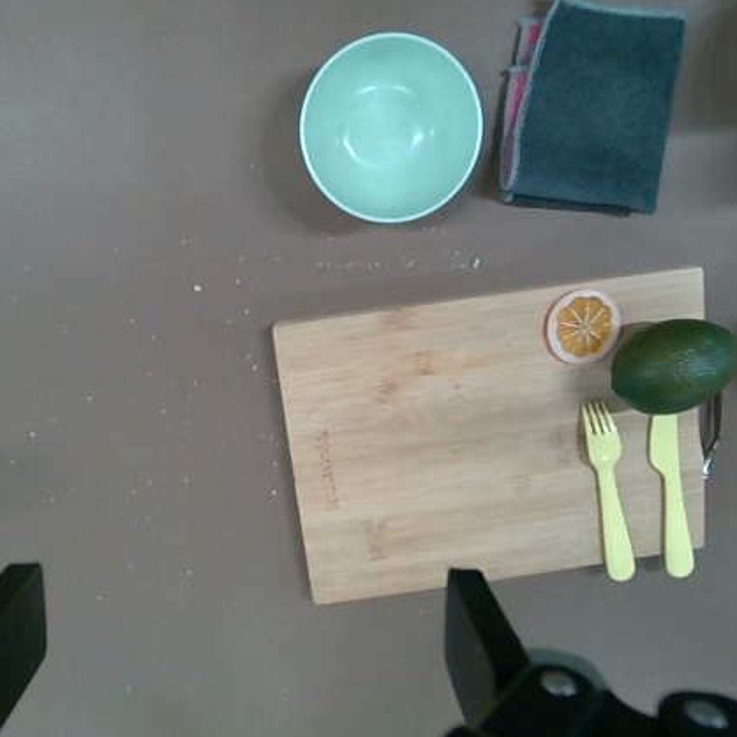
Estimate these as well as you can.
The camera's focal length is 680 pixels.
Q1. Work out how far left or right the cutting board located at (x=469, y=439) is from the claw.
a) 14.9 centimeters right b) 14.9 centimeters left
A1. a)

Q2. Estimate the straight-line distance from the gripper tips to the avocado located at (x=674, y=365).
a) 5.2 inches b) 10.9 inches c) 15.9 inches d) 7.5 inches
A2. c)

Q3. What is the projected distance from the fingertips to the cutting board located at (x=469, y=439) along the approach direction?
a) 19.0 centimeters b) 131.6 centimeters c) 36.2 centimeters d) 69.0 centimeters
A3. c)

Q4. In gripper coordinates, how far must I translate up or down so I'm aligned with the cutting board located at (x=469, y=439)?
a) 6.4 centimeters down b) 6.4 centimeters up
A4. a)

